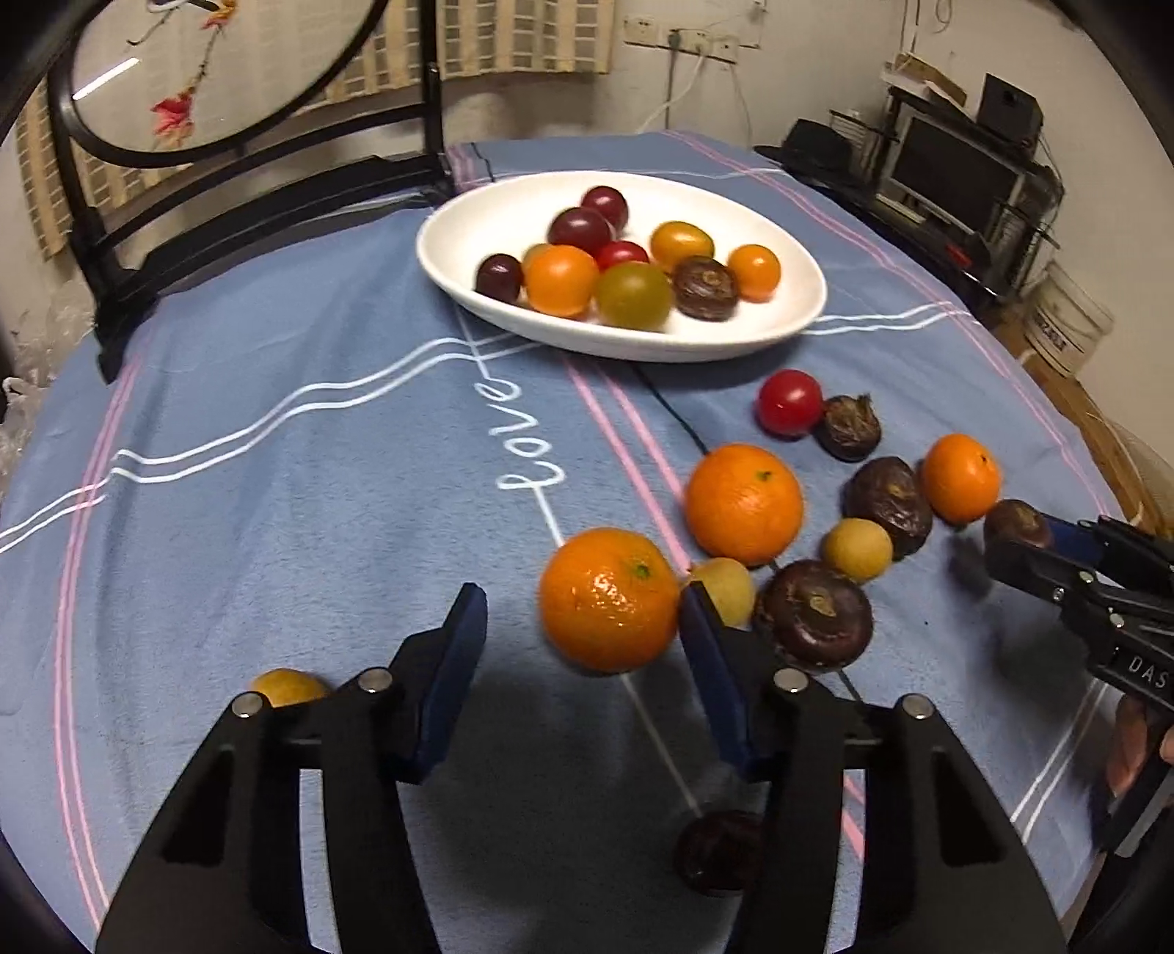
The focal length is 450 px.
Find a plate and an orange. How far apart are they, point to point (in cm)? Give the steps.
Plate: at (800, 323), depth ≈ 19.2 cm
Orange: at (607, 599), depth ≈ 11.4 cm
Difference across the image ≈ 14.7 cm
Depth difference = 19.2 - 11.4 = 7.8 cm
Distance = √(difference across the image² + depth difference²) = √(14.7² + 7.8²) = 16.6 cm
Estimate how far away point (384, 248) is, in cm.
29.2
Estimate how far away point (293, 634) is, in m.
0.13
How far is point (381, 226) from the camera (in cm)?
32.2
